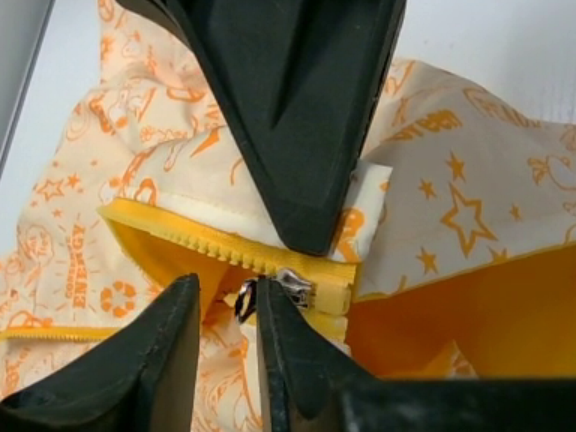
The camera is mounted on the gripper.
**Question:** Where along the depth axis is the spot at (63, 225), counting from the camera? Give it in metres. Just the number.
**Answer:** 0.518

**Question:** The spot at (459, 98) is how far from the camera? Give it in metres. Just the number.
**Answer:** 0.256

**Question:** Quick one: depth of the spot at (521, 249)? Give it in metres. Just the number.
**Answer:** 0.220

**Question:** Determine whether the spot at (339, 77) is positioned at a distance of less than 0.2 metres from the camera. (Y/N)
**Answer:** Y

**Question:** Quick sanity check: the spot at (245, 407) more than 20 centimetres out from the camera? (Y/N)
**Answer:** Y

